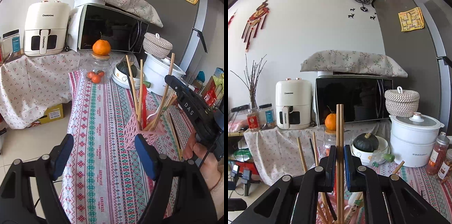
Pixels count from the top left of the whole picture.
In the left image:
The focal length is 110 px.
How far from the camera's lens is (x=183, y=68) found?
0.592 metres

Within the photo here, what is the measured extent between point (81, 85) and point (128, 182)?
40.3 centimetres

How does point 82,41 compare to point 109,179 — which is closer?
point 109,179

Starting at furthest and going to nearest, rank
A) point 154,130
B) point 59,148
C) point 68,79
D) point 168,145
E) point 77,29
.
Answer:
1. point 68,79
2. point 77,29
3. point 168,145
4. point 154,130
5. point 59,148

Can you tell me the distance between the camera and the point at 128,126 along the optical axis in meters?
0.296

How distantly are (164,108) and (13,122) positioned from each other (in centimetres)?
74.0

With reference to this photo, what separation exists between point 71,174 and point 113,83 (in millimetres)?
434

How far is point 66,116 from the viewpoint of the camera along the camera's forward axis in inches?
26.71

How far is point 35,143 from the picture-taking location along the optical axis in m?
0.487

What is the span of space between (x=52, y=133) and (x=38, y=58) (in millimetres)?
443

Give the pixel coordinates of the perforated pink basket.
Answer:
[136, 132]

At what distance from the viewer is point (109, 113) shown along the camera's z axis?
366mm

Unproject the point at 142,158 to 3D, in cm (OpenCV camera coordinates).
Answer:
(3.0, 4.5, 9.1)

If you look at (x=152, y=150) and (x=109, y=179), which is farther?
(x=109, y=179)

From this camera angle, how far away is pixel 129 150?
29.2 cm

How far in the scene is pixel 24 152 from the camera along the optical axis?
419mm

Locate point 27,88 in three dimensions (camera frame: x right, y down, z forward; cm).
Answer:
(-44.3, -12.2, 41.6)

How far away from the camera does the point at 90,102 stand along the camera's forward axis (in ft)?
1.239
